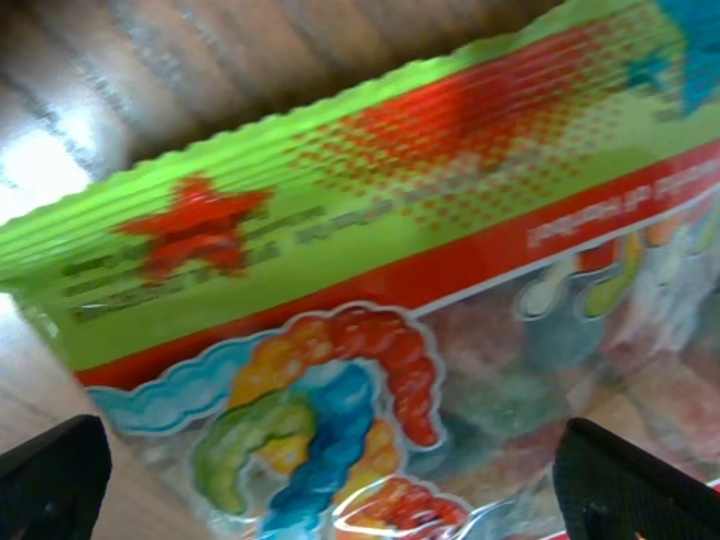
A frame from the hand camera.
The distance from the camera to point column 84, row 456 is 8.5 cm.
Measured from the camera, point column 233, row 39 is 7.4 cm away.
Point column 84, row 420 is more remote from the camera than point column 708, row 501 by 2.0 cm.
The distance from the camera to point column 428, row 27 is 7.8 cm.
Looking through the camera, point column 41, row 179 is about 7.6 cm away.
Point column 183, row 131 is at a depth of 7.7 cm.
Straight-line distance, point column 183, row 131 to point column 428, row 27: 4.3 cm.
